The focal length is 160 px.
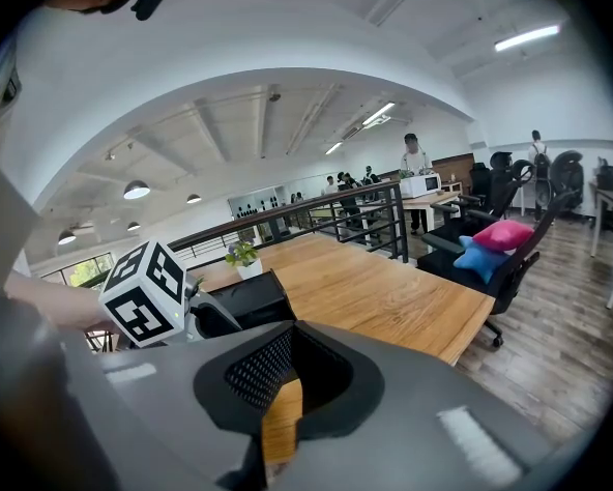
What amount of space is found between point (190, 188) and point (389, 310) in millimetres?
5984

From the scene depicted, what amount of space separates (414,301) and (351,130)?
5.460 m

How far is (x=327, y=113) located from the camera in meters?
3.509

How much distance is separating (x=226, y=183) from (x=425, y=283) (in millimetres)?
5648

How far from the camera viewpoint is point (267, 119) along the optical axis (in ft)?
10.965

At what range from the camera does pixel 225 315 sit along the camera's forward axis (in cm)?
21.9

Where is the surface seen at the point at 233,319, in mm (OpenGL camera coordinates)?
(-120, -123, -231)

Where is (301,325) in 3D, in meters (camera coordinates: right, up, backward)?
(-0.003, -0.051, -0.093)

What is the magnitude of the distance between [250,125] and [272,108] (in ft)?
2.653

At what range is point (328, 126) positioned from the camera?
167.55 inches

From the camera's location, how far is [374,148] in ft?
14.718

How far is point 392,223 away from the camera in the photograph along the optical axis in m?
1.486

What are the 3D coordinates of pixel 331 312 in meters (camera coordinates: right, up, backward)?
(0.053, -0.137, -0.308)

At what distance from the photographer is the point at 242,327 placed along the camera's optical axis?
0.260m

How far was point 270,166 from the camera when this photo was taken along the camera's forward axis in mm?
5020

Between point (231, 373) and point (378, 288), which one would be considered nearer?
point (231, 373)

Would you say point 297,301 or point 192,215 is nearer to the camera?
point 297,301

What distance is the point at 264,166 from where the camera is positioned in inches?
195.04

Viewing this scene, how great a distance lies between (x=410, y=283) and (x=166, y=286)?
425 mm

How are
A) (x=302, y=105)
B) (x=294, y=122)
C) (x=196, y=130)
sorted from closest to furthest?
(x=196, y=130), (x=302, y=105), (x=294, y=122)

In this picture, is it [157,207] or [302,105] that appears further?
[157,207]

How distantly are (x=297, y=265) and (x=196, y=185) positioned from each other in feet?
18.217

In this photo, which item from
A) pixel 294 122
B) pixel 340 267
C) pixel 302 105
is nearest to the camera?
pixel 340 267
